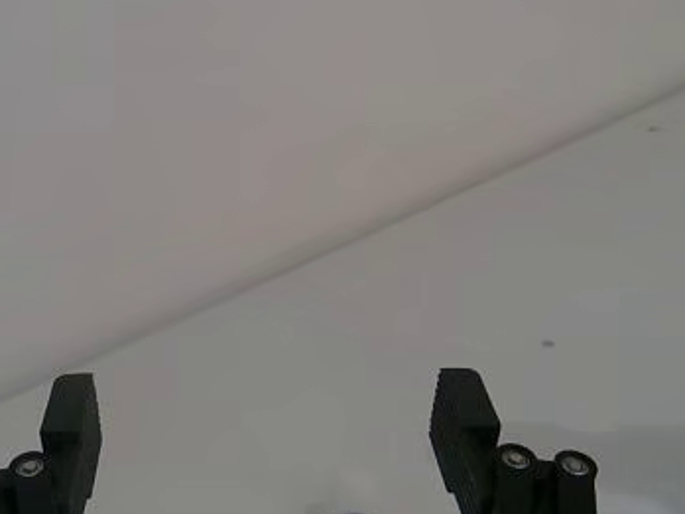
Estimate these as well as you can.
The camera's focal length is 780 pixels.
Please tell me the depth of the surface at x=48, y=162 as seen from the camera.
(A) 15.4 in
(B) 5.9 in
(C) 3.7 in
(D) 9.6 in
A
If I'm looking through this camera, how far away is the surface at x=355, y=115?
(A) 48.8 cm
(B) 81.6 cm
A
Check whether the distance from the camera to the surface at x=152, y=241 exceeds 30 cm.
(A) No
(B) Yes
B
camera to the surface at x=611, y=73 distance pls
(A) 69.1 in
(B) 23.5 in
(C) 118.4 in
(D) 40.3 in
B
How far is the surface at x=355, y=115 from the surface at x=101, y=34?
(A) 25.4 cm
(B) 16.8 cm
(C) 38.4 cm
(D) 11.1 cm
B
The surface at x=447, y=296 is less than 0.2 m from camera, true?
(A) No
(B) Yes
A
